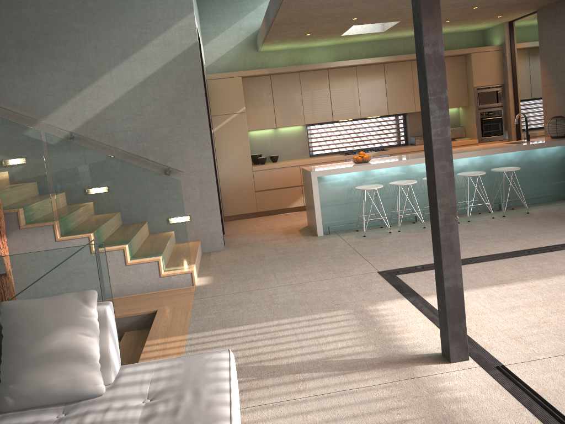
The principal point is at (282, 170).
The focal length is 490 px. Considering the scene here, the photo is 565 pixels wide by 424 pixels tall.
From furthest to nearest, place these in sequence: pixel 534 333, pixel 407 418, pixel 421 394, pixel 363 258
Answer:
pixel 363 258 → pixel 534 333 → pixel 421 394 → pixel 407 418

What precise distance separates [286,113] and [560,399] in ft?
22.2

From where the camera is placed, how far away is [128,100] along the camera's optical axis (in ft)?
20.5

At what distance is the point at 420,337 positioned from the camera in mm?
3385

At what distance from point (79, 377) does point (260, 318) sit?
195cm

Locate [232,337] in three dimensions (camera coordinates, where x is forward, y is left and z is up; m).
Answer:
(3.74, 0.38, -1.28)

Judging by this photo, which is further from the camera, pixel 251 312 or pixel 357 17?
pixel 357 17

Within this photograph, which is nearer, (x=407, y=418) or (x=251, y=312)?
(x=407, y=418)

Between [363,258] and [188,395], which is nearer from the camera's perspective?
[188,395]

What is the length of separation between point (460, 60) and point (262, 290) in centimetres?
645

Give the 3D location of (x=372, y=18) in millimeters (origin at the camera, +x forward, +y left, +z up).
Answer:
(7065, -1299, 2209)

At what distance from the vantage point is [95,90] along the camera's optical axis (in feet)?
20.3

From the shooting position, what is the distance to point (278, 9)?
5850 mm

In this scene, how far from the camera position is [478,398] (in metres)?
2.61

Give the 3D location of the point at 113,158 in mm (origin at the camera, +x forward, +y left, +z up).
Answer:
(5001, 1729, 132)

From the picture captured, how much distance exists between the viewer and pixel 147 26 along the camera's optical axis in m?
6.21

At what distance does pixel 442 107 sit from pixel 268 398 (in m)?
1.98

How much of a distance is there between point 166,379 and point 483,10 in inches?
280

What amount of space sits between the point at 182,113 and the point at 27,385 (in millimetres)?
4457

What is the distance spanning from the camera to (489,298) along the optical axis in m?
3.97

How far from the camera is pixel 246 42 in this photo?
29.5 ft

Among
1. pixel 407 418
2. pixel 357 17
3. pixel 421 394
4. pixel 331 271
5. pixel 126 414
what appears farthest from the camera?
pixel 357 17

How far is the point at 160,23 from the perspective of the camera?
6.22m
